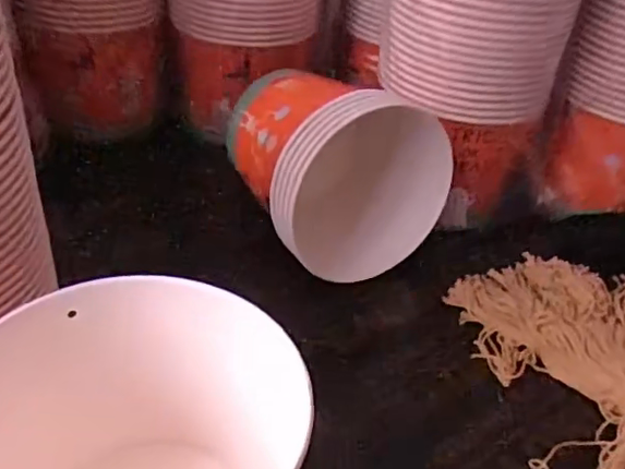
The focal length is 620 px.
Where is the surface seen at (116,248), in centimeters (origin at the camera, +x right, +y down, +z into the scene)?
(-20.9, 1.4, 66.7)

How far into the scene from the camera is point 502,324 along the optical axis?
0.523 metres

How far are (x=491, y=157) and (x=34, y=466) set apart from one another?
0.459 metres

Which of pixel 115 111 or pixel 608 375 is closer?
pixel 608 375

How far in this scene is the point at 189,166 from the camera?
2.265 ft

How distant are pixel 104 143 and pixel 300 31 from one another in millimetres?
242

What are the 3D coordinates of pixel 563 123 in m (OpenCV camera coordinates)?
(0.255, -0.112, 0.625)

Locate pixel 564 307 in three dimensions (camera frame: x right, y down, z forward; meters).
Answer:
(0.211, 0.061, 0.517)

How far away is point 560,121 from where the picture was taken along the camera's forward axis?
2.048 feet

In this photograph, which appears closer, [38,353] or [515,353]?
[38,353]

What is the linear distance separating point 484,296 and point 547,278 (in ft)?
0.199

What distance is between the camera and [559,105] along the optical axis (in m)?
0.619

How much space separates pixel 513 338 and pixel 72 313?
345 millimetres

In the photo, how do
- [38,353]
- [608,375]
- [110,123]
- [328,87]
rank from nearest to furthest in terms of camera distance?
[38,353]
[608,375]
[328,87]
[110,123]

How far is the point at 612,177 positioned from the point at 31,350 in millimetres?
555

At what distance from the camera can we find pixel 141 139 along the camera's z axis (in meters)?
0.676

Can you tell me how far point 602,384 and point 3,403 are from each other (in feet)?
1.347

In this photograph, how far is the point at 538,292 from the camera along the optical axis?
21.27 inches

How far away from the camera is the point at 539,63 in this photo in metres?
0.524

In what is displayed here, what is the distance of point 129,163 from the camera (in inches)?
26.49

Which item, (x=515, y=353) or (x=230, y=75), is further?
(x=230, y=75)

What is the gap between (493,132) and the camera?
590 mm

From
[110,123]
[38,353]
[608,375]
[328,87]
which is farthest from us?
[110,123]
